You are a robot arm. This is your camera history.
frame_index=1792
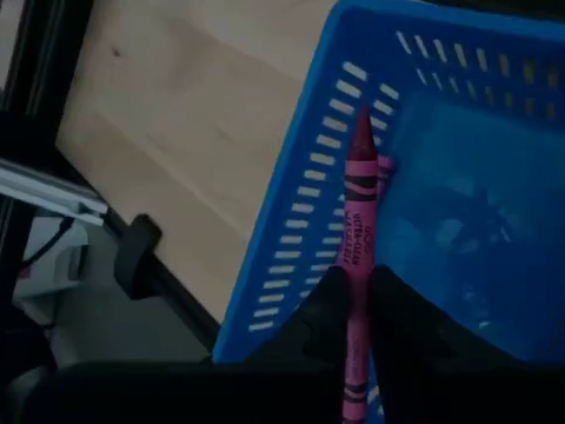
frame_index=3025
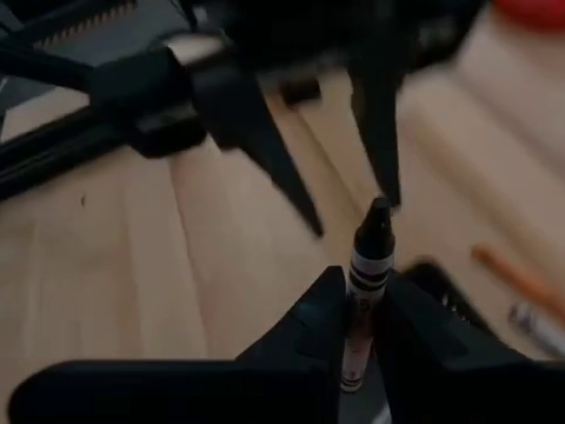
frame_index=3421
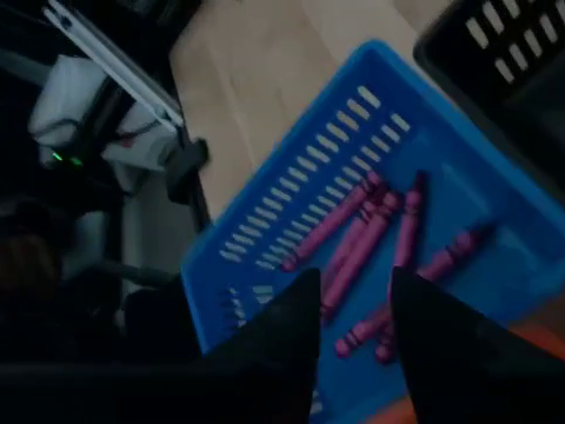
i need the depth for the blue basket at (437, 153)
17.4 cm.
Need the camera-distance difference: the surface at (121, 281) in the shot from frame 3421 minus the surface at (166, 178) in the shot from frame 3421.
49.8 cm.
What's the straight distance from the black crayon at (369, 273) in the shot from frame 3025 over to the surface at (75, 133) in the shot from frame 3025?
44.1 cm.
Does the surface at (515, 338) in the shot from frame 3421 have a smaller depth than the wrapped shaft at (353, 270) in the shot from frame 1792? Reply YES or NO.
YES.
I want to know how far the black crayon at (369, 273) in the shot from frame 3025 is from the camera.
8.1 cm.
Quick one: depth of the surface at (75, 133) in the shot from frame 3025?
43.8 cm.
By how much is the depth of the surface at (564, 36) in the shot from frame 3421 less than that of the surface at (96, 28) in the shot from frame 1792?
18.8 cm.
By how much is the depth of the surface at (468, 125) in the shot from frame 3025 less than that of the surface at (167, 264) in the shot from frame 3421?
158.6 cm.
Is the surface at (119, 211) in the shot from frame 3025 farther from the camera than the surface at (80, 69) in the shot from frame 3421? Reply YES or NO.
NO.
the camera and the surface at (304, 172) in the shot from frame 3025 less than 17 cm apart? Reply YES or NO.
NO.
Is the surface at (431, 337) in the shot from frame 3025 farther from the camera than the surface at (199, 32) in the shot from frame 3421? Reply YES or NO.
NO.
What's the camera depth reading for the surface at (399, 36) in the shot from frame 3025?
16.7 cm.
